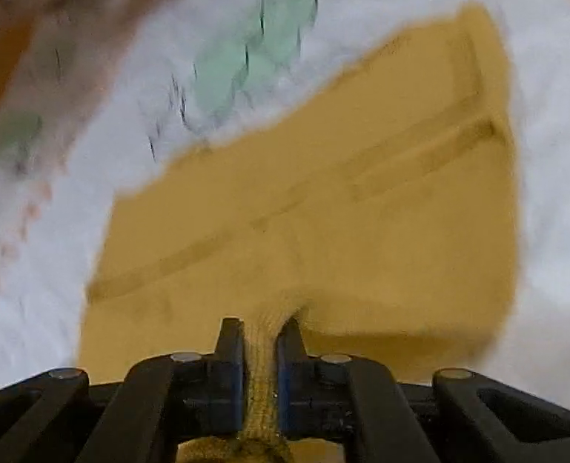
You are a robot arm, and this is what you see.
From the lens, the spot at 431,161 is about 336 mm away.
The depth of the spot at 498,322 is 233 mm.
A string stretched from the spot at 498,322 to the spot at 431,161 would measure 133 mm.
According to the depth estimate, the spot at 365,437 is 73 mm from the camera.
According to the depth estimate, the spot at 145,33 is 1047 mm from the camera.
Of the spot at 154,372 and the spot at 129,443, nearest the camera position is the spot at 129,443.
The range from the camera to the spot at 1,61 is 1340 mm.
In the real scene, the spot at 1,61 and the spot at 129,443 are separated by 1566 mm, point to point.
